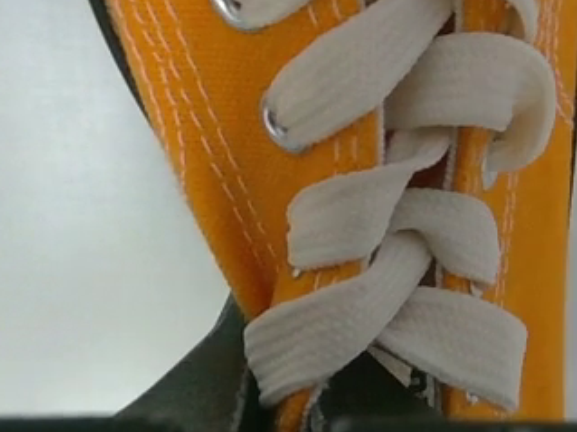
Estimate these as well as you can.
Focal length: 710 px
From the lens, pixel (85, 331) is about 7in away.
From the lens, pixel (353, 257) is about 3in away.
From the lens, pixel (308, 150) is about 3in away.
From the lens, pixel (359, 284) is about 3in away.
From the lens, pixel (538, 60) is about 4in away.
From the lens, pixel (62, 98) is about 6in away.
